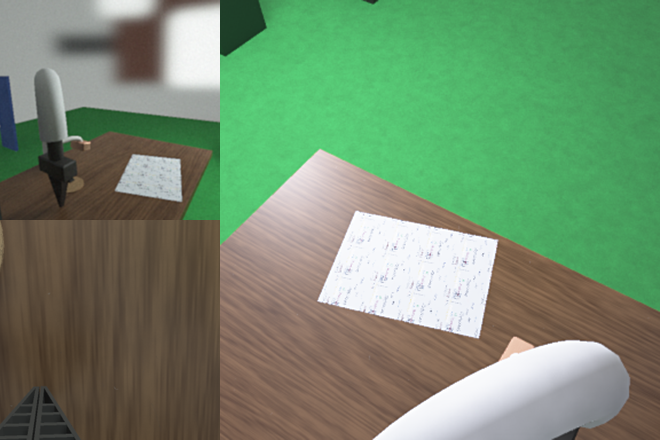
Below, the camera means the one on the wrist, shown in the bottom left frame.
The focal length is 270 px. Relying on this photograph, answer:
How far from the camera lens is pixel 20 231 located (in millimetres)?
143

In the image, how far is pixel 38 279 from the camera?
0.151 meters

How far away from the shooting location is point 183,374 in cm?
18.0

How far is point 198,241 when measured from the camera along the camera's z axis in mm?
164

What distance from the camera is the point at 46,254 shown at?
0.488ft

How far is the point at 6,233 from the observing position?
0.142 meters

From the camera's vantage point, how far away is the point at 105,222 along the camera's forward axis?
151 millimetres

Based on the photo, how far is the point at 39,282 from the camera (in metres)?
0.151
